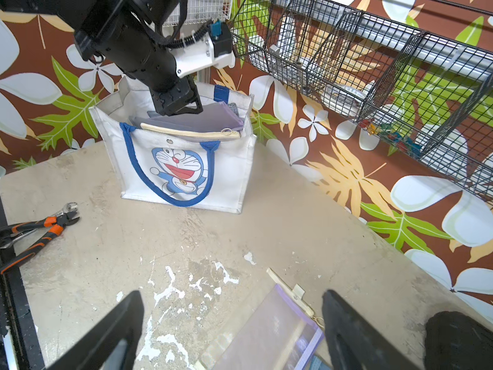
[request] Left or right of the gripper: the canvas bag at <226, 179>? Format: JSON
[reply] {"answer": "left"}
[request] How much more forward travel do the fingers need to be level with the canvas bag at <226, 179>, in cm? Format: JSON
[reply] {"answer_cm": 36.7}
